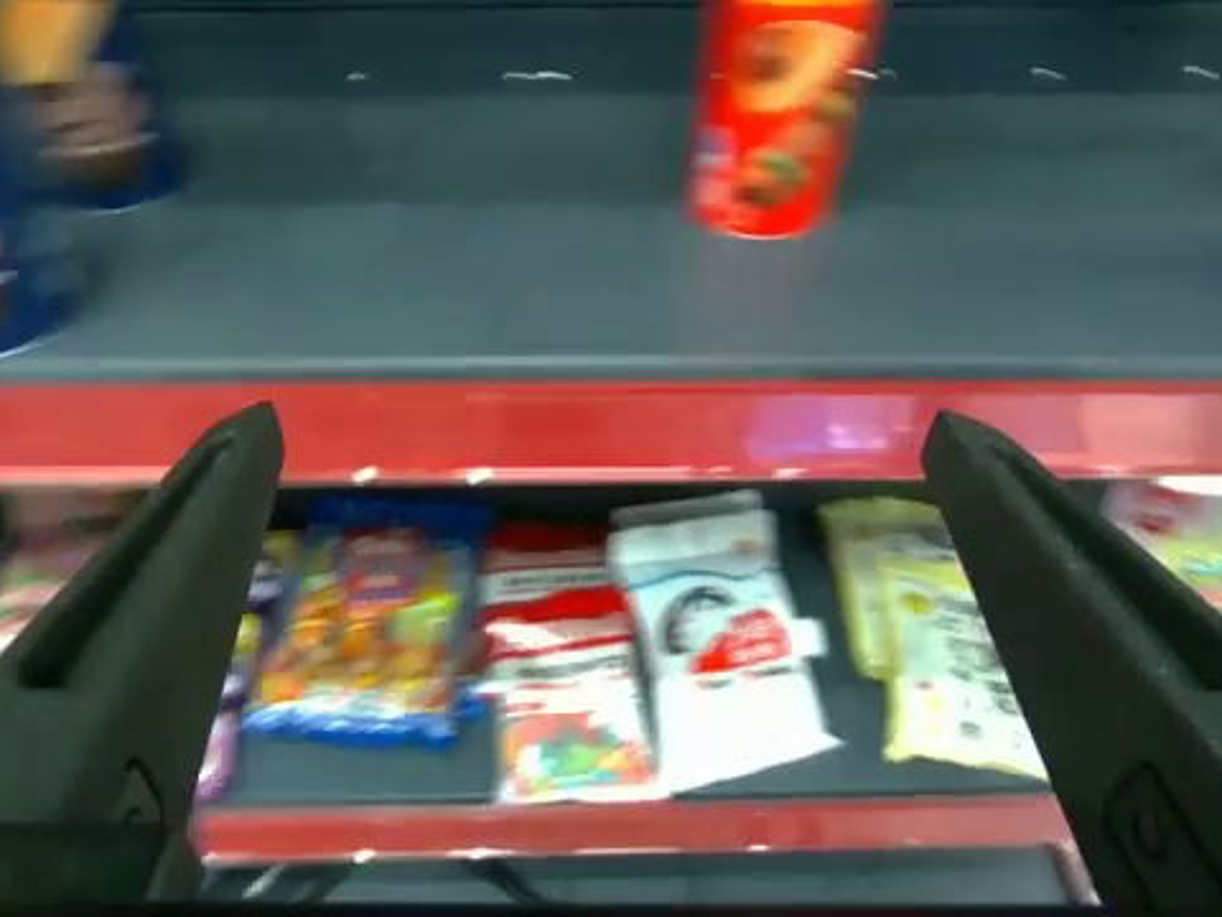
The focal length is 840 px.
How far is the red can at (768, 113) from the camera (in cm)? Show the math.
Physical span ≈ 6.5 cm
Endpoints: (704, 106), (850, 123)
Span in the image = √((850 - 704)² + (123 - 106)²) = 147 px
Distance from the camera = focal length × physical span / span in the image = 840 × 6.5 / 147 = 37.1 cm
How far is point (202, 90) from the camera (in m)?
0.541
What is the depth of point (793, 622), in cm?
67.9
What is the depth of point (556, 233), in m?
0.411
